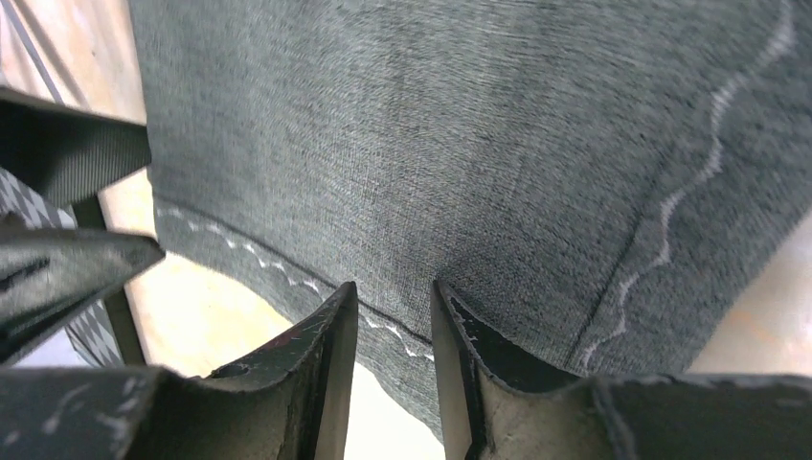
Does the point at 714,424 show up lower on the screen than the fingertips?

Yes.

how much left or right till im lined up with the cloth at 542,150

1.6 inches right to line up with the cloth at 542,150.

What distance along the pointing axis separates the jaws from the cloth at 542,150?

0.3 inches or so.

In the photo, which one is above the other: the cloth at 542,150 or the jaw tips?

In the photo, the cloth at 542,150 is above the jaw tips.

